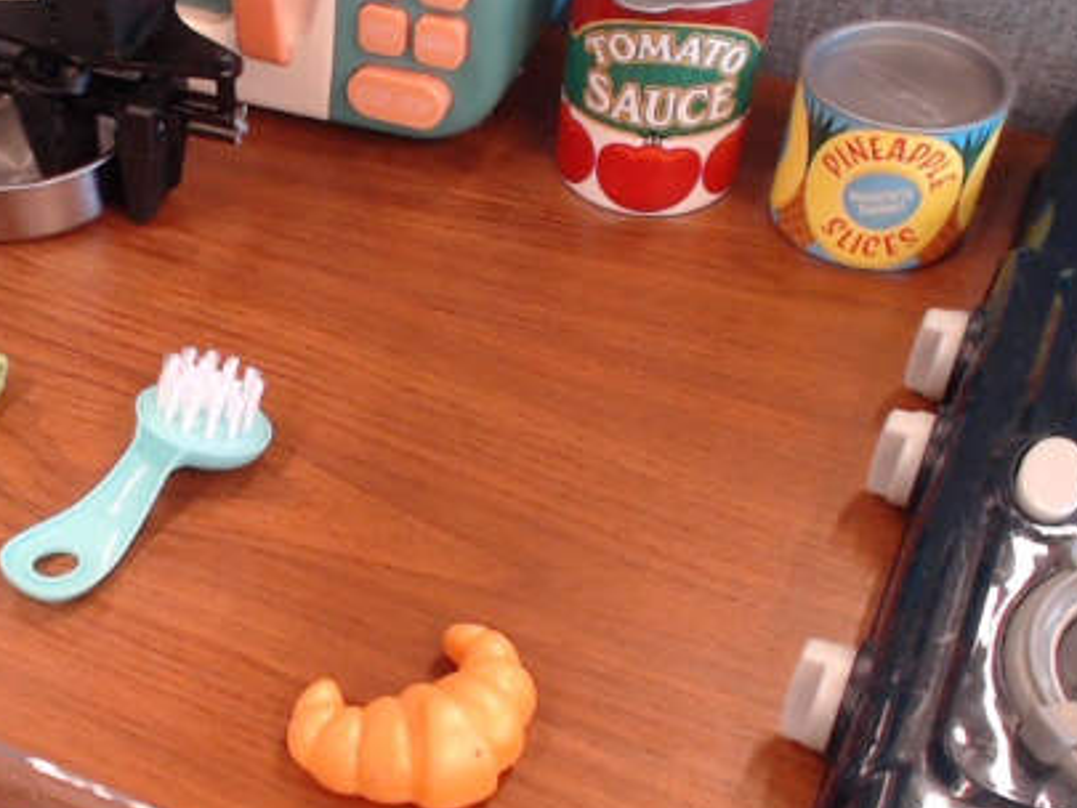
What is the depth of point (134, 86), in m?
0.54
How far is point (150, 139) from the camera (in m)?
0.53
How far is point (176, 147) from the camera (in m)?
0.56
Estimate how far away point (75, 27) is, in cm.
51.3
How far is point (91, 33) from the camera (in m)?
0.51
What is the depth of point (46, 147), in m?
0.55
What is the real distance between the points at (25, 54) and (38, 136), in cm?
2.7
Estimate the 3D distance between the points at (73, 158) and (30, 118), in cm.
2.9
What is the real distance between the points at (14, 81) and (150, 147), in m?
0.05
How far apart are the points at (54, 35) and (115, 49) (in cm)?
2.1
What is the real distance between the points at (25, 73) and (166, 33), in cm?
5.0
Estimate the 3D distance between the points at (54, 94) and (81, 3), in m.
0.04
